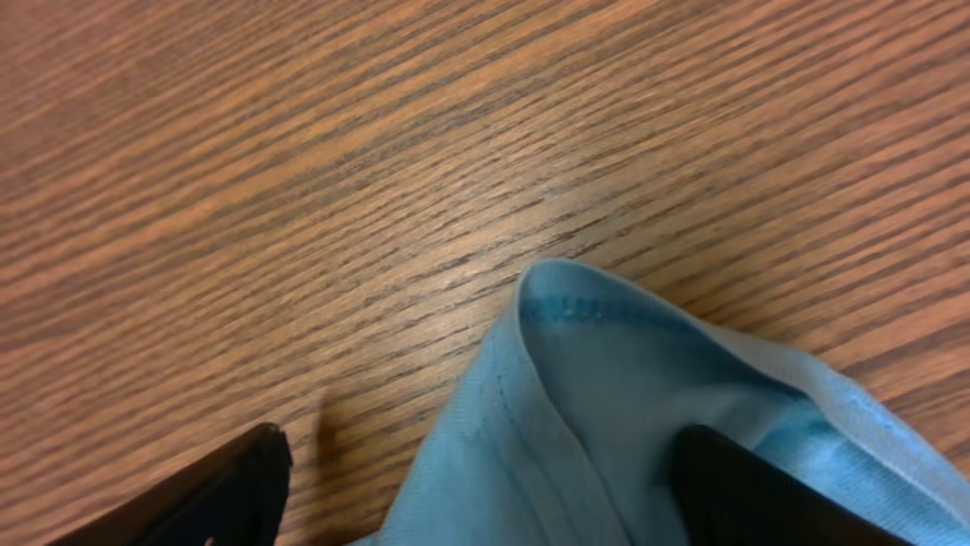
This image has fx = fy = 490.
Give the two-axis move, ignoring depth, that centers the gripper on the blue fabric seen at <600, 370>.
[1] 24 mm left, 12 mm up
[2] 24 mm right, 12 mm up
2
How far forward, along the gripper's axis, is the blue fabric from the tips of the jaws?
10 mm.
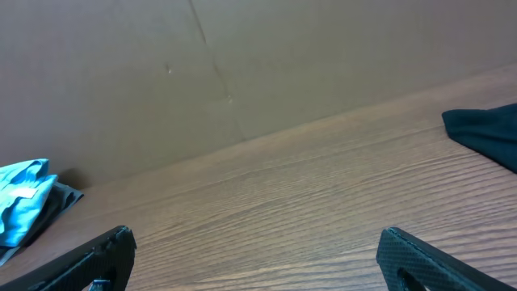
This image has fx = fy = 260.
How far forward, along the gripper's axis, is the black garment seen at <480, 128> from the tips of the jaws?
[1] 272 mm
[2] 187 mm
1
